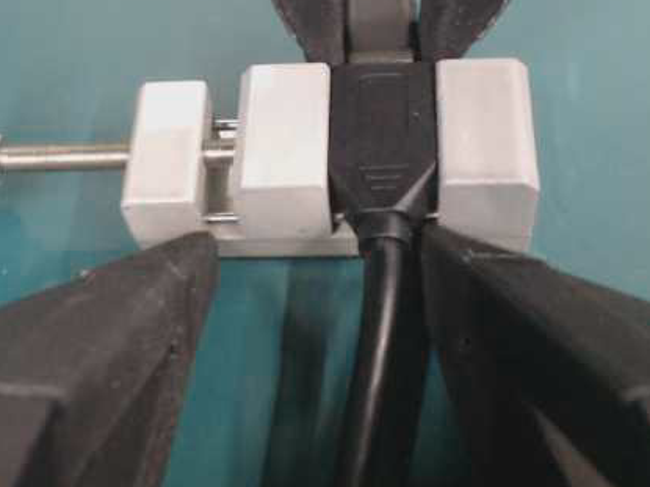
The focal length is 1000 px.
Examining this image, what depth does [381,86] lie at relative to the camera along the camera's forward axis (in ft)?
0.533

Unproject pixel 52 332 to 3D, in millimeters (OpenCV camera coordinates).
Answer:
(-26, 9, 94)

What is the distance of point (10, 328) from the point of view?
94 mm

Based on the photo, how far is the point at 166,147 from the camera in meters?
0.155

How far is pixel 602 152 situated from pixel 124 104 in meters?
0.087

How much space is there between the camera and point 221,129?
16.2 cm

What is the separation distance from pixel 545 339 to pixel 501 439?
2.9 centimetres

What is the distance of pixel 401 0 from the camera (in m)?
0.168

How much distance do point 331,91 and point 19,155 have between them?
53 millimetres

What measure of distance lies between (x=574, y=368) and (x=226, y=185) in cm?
8.1

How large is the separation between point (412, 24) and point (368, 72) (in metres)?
0.012

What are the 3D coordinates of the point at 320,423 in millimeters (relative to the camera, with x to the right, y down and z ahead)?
(-1, 27, 152)

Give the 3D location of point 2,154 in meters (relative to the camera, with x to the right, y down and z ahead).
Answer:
(-0.054, -0.015, 0.165)

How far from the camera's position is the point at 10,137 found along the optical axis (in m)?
0.183

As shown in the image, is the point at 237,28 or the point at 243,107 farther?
the point at 237,28

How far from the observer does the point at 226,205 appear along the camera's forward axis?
0.540ft

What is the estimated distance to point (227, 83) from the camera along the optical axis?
7.31 inches

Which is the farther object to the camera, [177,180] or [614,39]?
[614,39]

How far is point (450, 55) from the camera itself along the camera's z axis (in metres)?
0.164

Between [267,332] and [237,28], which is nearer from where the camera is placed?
[267,332]
